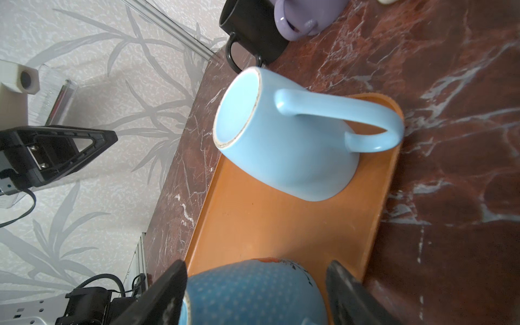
With y growing downward, would a filter keeping objects whose y is smaller than the y of the black mug at (246, 20) keep the plain light blue mug at (282, 132)?
Answer: no
Using a depth slice that isolates whichever of the black mug at (246, 20) and the plain light blue mug at (282, 132) is nearer, would the slice contain the plain light blue mug at (282, 132)?
Answer: yes
